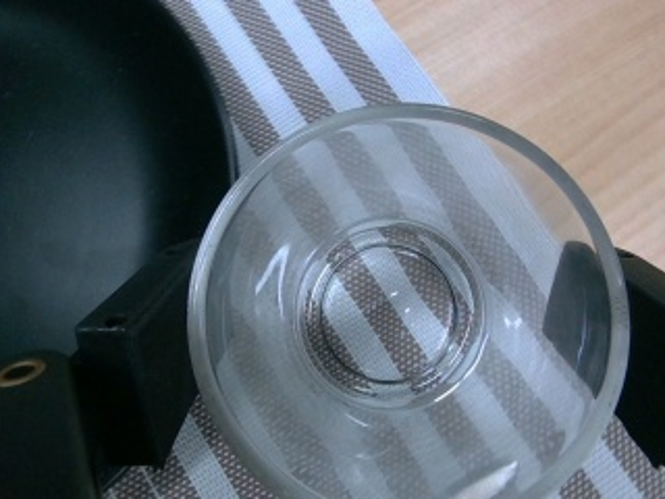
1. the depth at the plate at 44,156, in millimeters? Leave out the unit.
167
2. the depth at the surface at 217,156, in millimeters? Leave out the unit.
145
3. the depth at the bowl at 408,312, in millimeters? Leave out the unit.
153
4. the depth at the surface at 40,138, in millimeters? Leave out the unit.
168
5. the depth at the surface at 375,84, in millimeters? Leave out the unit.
172
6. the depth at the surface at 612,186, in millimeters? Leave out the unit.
161
